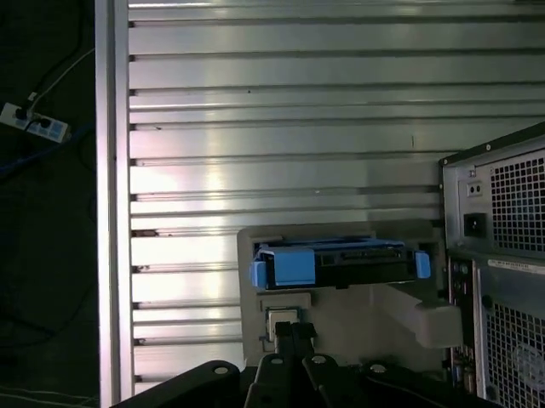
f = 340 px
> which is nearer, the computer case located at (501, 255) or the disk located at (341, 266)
disk
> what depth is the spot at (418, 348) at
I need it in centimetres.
36.7
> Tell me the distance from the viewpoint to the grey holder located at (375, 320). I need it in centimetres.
36.9
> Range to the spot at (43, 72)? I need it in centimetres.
121.2
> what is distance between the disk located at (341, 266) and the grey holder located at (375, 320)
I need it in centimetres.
18.2
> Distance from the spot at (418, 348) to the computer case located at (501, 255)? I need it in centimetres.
13.8
